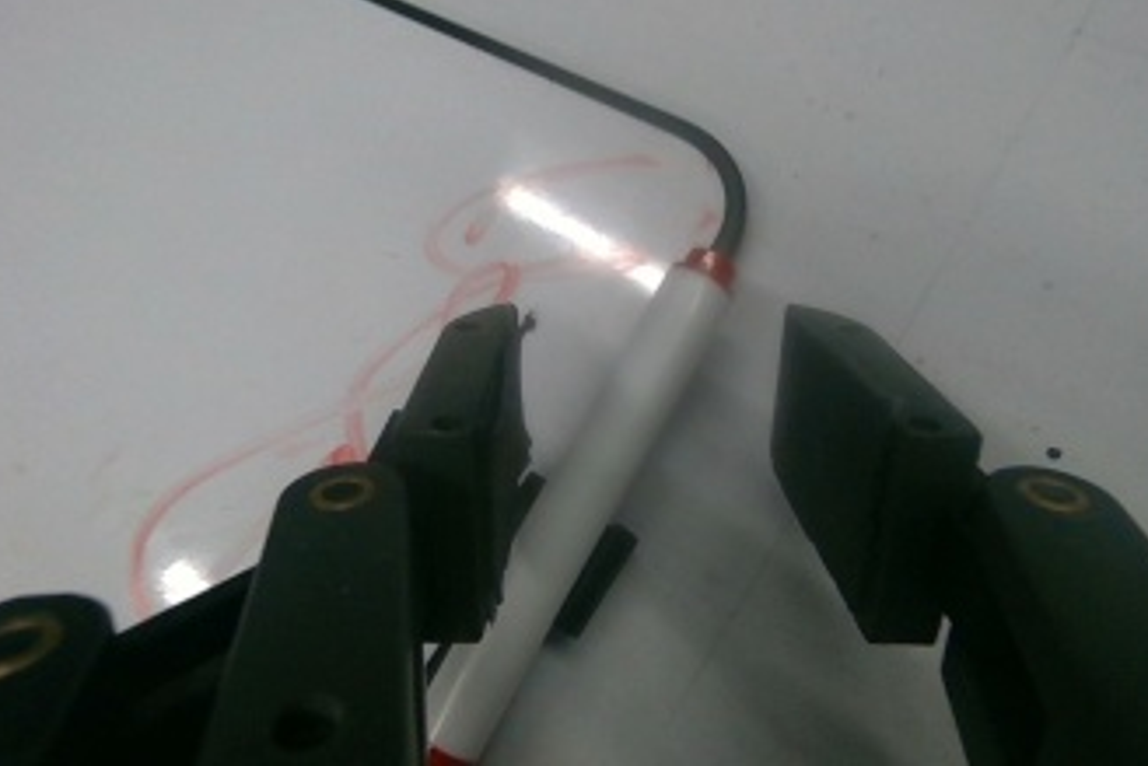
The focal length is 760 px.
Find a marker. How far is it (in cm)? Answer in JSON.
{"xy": [621, 435], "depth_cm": 11.4}
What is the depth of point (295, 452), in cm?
12.7
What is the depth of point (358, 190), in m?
0.15
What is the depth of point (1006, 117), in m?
0.13
